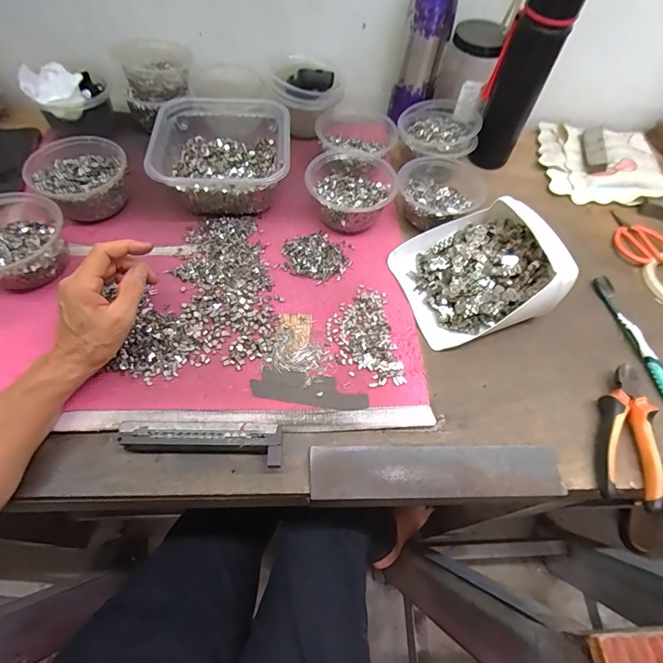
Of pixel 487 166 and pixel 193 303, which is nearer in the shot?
pixel 193 303

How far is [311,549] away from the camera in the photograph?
1.553 feet

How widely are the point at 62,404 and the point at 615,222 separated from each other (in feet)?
2.473

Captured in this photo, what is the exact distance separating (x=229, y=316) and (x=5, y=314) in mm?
248

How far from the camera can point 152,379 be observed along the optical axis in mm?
416

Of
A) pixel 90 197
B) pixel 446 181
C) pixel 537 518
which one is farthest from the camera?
pixel 537 518

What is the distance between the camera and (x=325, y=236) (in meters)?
0.528

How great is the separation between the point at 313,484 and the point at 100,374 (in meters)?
0.246

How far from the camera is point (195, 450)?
1.294ft

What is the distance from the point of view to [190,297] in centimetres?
46.8

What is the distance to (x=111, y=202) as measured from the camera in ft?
1.622

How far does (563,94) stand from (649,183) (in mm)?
210

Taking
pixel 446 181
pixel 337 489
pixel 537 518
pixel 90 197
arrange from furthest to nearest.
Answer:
pixel 537 518 > pixel 446 181 > pixel 90 197 > pixel 337 489

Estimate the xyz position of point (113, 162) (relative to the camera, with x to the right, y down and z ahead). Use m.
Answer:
(-0.290, -0.224, 0.531)

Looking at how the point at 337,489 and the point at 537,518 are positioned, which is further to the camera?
the point at 537,518

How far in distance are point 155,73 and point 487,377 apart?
59.2 centimetres

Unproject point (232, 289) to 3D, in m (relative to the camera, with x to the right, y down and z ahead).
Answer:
(-0.117, -0.049, 0.473)

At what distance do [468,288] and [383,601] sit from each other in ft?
2.673

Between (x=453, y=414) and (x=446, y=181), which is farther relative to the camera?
(x=446, y=181)

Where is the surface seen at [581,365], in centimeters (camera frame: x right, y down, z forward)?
(29.4, 3.9, 47.0)

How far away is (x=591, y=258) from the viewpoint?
556 millimetres

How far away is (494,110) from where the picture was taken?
587 mm

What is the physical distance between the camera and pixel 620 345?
485mm
